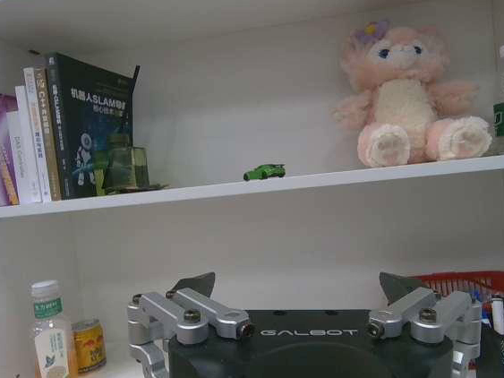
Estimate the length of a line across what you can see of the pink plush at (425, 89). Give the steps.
True span ≈ 21.0 cm
Endpoints: (346, 98), (473, 84)
Span in pixels = √((473 − 346)² + (98 − 84)²) = 128 px
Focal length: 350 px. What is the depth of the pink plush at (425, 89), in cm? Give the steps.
Distance from the camera = focal length × true span / span in pixels = 350 × 21.0 / 128 = 57.4 cm
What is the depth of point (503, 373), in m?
0.47
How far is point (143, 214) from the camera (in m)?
0.80
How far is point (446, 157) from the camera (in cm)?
51.8
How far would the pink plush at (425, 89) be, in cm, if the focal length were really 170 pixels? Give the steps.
Distance from the camera = focal length × true span / span in pixels = 170 × 21.0 / 128 = 27.9 cm
